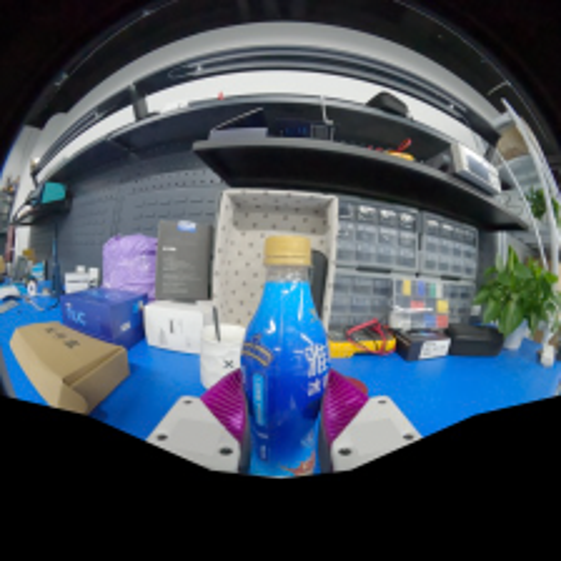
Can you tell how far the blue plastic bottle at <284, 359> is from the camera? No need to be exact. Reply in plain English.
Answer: That's 0.10 m.
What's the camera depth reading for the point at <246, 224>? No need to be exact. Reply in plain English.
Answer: Around 0.53 m.
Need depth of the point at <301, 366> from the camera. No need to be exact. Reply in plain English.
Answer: Close to 0.10 m.
